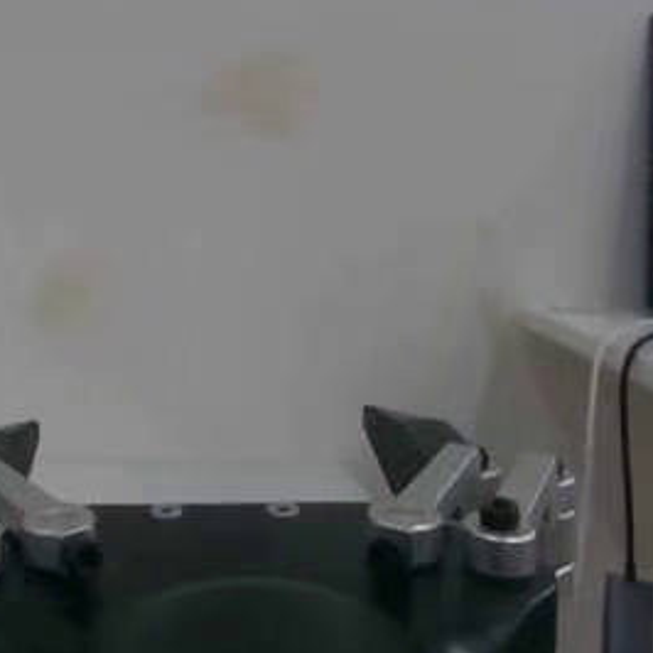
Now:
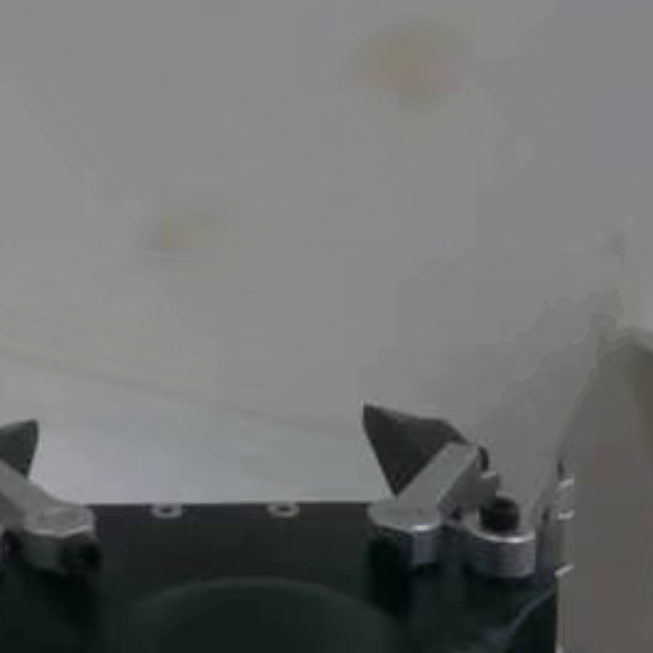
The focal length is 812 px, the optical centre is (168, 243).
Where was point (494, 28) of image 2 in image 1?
[333, 46]
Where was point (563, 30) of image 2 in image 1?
[398, 38]
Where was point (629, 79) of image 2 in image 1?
[469, 75]
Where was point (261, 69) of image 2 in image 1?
[115, 122]
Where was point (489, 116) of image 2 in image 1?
[344, 131]
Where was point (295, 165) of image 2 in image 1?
[165, 210]
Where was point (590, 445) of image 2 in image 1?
[500, 430]
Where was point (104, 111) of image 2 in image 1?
out of view
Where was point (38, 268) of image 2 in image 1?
out of view
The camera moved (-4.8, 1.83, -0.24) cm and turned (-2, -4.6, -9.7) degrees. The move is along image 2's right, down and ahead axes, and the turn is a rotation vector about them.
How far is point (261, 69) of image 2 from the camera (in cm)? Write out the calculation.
Same point in image 1: (115, 122)
Lens distortion: small
With the camera's turn undone = (115, 122) rotated by (2, 4.6, 9.7) degrees = (203, 91)
Disparity in x = 203 − 261 = -58 px
Pixels from centre = 203 − 168 = 35 px
Depth = (focal length × move right − pixels from centre × move ahead) ÷ disparity = (812 × (-4.8) − 35 × (-0.24)) ÷ (-58) = (-3897.6 − (-8.4)) ÷ (-58) = -3889.2 ÷ (-58) = 67.1 cm
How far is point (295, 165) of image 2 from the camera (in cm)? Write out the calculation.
Same point in image 1: (165, 210)
Lens distortion: small
With the camera's turn undone = (165, 210) rotated by (2, 4.6, 9.7) degrees = (238, 187)
Disparity in x = 238 − 295 = -57 px
Pixels from centre = 238 − 168 = 70 px
Depth = (focal length × move right − pixels from centre × move ahead) ÷ disparity = (812 × (-4.8) − 70 × (-0.24)) ÷ (-57) = (-3897.6 − (-16.8)) ÷ (-57) = -3880.8 ÷ (-57) = 68.1 cm
